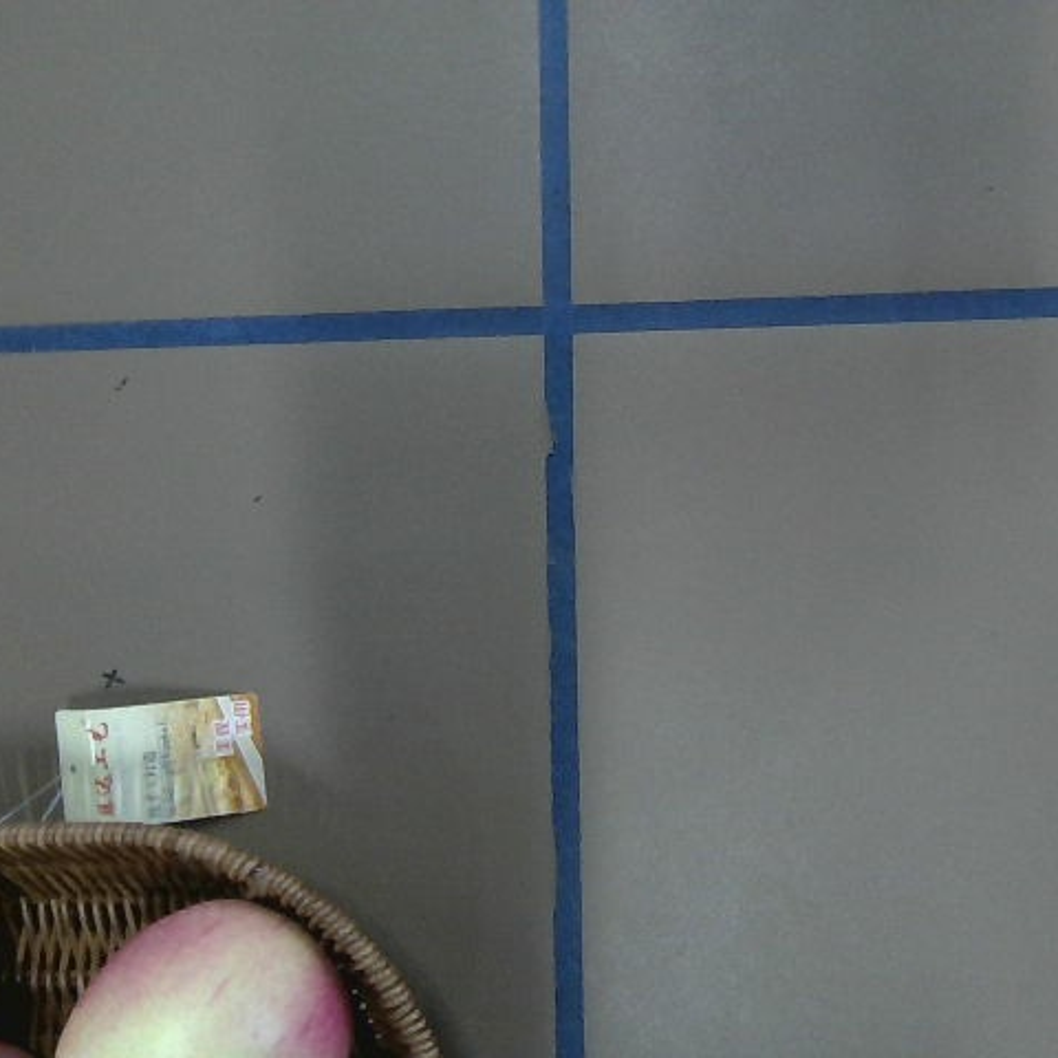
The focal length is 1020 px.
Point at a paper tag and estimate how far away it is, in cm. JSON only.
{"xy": [159, 759], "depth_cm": 35.9}
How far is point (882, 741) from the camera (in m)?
0.349
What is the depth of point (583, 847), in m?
0.359
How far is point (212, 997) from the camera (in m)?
0.292
